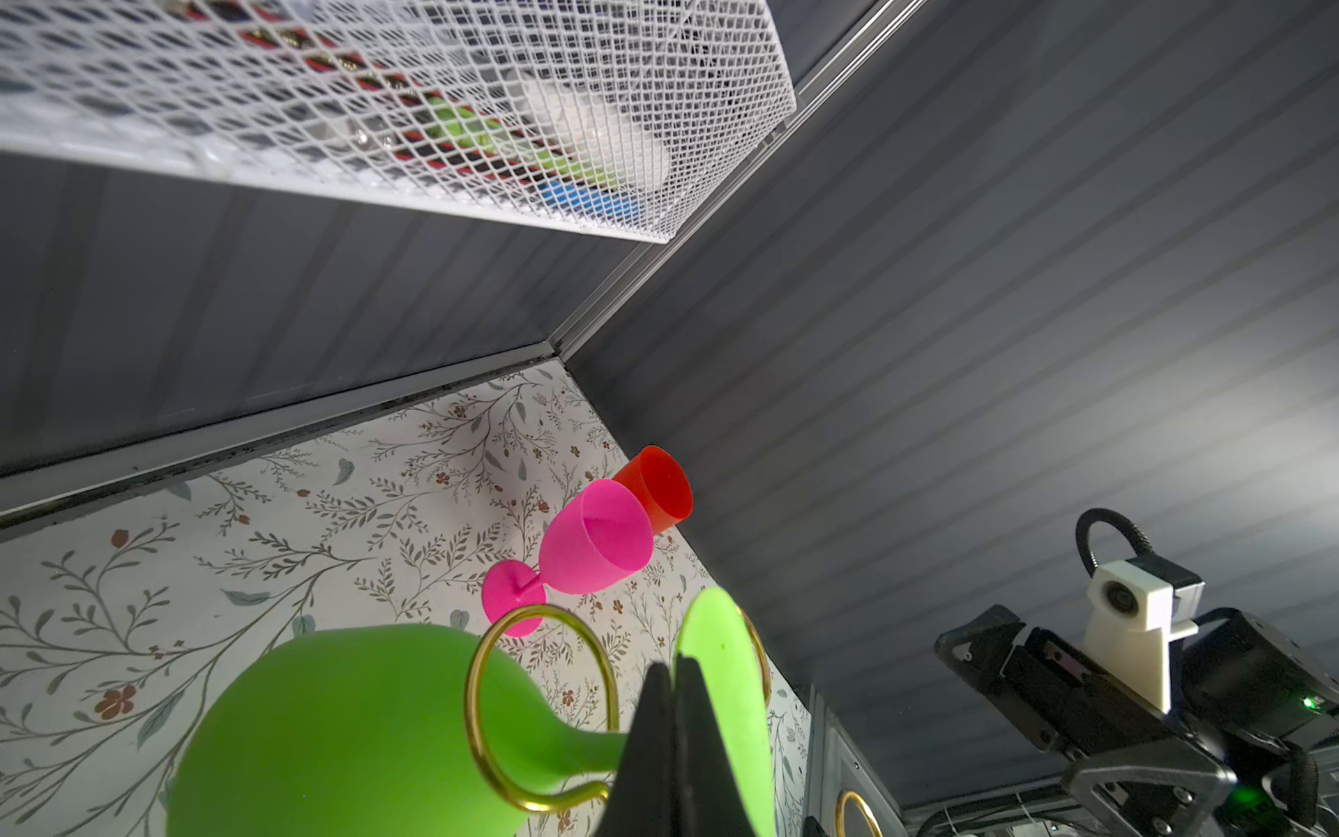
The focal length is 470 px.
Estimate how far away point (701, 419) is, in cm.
79.2
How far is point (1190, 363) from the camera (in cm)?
55.4
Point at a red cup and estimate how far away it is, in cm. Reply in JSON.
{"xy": [662, 480], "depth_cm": 53.7}
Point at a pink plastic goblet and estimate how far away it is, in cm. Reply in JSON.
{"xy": [616, 542], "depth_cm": 44.4}
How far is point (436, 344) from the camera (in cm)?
54.0
